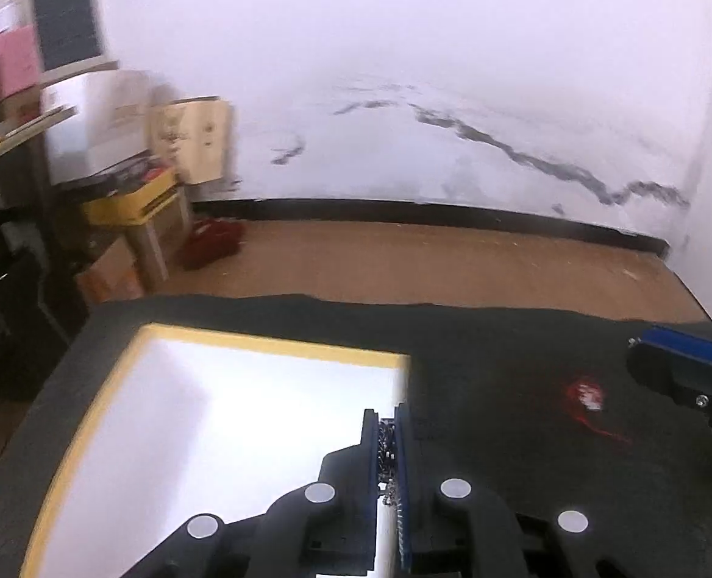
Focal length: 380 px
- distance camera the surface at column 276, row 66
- 50 inches
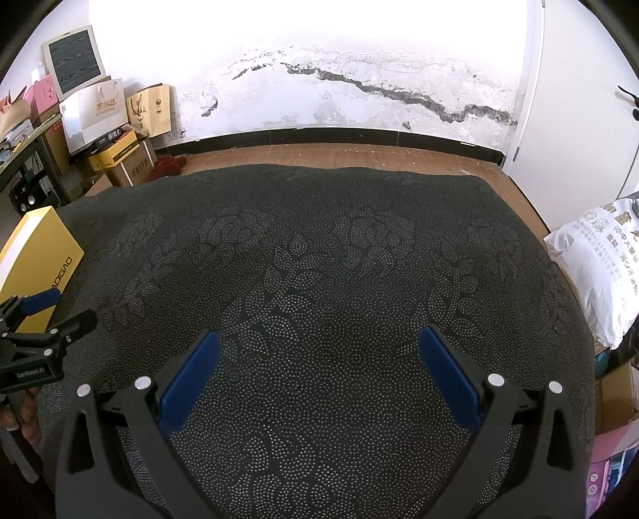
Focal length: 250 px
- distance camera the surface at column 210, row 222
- 11 inches
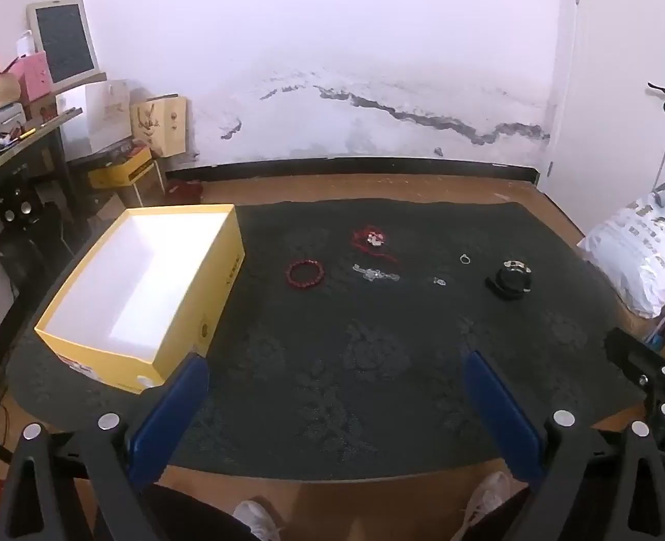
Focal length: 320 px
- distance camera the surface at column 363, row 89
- 60 inches
